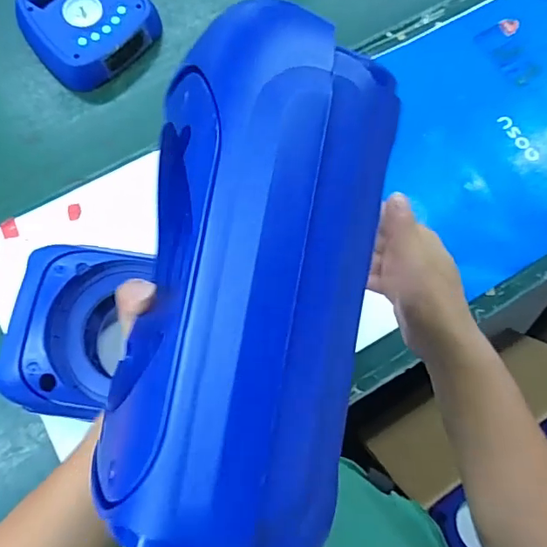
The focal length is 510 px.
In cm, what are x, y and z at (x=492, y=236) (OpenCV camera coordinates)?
(27.9, -4.9, 66.6)

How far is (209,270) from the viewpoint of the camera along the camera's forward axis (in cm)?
19.0

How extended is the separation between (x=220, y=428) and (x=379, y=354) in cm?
42.9

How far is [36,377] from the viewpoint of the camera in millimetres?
468

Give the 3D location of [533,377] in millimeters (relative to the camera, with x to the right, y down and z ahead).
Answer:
(459, 182, 933)

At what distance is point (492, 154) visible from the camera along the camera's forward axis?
0.674 m

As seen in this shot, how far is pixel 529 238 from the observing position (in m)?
0.662

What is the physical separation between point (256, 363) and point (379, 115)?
11.4cm

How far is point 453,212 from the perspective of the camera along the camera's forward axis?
675mm

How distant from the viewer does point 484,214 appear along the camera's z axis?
0.667 metres

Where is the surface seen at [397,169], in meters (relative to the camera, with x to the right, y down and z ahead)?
(0.162, -0.139, 0.677)

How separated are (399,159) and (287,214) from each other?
20.73 inches

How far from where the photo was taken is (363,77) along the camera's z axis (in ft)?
0.666

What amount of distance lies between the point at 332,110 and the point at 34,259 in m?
0.407

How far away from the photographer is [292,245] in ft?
0.622

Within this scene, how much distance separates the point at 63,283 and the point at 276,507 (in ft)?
1.209

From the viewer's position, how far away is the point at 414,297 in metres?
0.349
